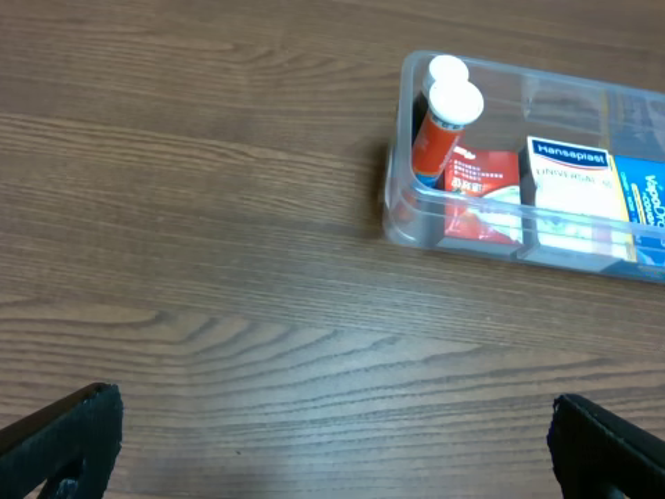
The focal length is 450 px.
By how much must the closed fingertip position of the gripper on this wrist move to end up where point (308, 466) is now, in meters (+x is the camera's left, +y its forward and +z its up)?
(0.016, 0.213, -0.115)

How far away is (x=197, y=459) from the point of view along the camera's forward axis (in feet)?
0.99

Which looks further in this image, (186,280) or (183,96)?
(183,96)

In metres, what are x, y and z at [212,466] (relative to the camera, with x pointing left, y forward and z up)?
(0.080, 0.301, -0.146)

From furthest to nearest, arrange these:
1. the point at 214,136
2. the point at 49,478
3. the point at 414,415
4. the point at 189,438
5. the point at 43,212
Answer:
the point at 214,136, the point at 43,212, the point at 414,415, the point at 189,438, the point at 49,478

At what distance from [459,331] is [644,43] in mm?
466

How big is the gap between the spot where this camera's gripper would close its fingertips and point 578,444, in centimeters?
4.9

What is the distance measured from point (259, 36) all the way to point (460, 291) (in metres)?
0.33

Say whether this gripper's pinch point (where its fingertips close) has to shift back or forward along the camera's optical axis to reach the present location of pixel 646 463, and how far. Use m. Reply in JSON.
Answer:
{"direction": "back", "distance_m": 0.029}

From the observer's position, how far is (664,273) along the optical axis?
371 mm

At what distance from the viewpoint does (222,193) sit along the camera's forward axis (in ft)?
1.26

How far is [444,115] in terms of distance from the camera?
27.1 cm

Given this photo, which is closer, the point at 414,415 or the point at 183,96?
the point at 414,415

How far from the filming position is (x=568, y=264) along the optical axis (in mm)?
378

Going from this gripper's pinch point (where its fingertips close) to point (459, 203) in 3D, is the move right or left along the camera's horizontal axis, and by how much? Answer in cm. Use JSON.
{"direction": "right", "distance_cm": 8.6}

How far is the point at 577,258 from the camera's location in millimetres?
365

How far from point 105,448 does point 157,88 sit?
399mm

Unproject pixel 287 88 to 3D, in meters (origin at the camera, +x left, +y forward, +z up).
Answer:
(0.044, 0.442, 0.158)

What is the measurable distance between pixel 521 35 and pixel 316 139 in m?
0.30

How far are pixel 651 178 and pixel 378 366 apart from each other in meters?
0.32

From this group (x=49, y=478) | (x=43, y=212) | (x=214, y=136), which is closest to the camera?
(x=49, y=478)

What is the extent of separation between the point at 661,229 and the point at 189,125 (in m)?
0.39

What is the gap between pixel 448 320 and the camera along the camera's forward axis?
36.7 cm

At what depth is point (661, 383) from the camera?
370 mm

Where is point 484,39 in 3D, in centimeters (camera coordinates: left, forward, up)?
(-17.3, 51.1, 24.0)

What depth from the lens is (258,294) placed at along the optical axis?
1.159ft

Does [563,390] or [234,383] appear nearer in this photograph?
[234,383]
